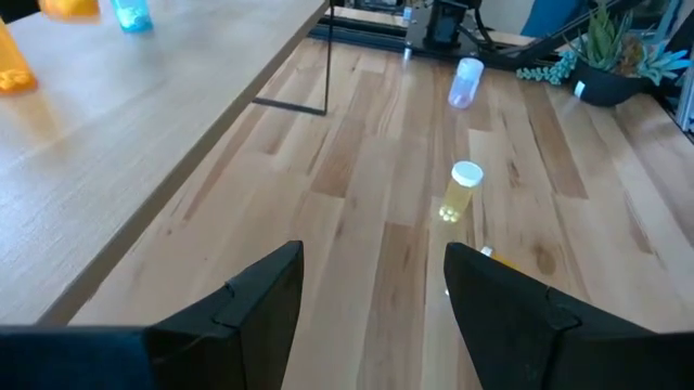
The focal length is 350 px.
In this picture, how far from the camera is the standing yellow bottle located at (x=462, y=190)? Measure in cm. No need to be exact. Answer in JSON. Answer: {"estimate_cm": 32}
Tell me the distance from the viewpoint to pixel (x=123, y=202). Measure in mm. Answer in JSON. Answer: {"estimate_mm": 150}
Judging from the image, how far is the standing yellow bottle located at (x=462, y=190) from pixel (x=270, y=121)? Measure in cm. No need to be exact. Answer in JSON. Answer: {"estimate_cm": 26}
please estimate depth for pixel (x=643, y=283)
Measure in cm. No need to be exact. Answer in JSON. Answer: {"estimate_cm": 32}
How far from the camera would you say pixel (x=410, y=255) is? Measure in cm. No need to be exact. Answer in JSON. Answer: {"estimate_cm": 32}
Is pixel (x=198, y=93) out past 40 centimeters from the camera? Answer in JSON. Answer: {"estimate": false}
